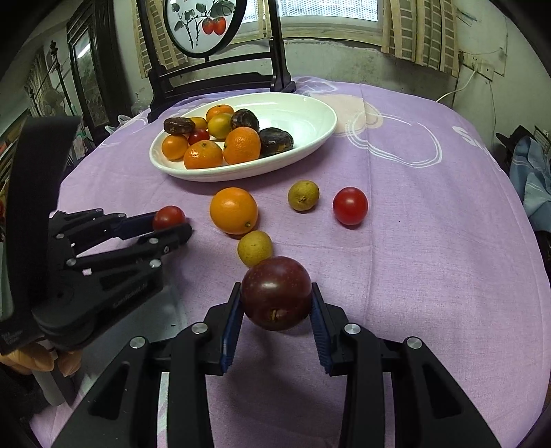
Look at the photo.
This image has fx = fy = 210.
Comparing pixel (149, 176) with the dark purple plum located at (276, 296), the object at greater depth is pixel (149, 176).
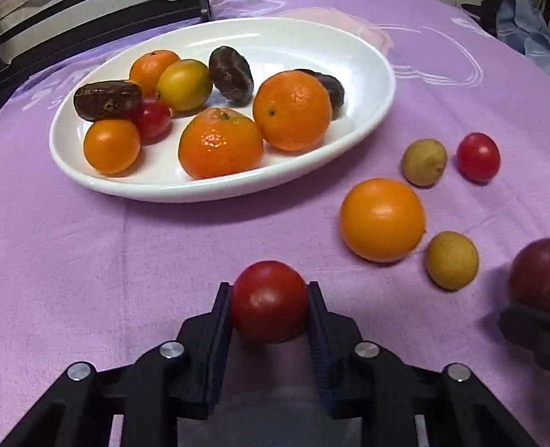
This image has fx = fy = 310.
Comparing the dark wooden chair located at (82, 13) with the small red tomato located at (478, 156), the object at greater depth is the dark wooden chair.
